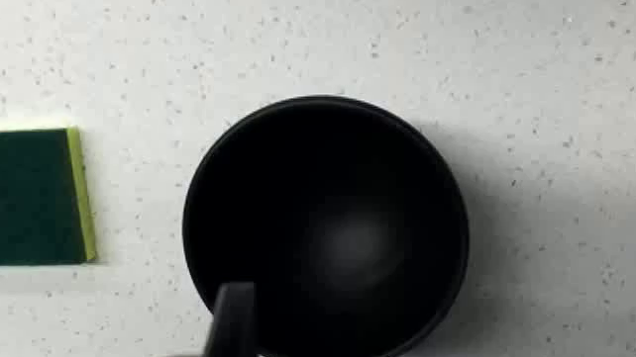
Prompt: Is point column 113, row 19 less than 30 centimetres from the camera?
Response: Nope.

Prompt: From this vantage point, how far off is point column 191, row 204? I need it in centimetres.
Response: ~30.8 centimetres.

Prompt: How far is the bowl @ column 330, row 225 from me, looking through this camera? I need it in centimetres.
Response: ~36.4 centimetres.

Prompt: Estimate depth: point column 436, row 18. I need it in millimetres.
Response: ~339 millimetres.

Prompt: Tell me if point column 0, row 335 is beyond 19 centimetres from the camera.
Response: Yep.

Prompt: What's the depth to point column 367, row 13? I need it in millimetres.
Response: ~342 millimetres.

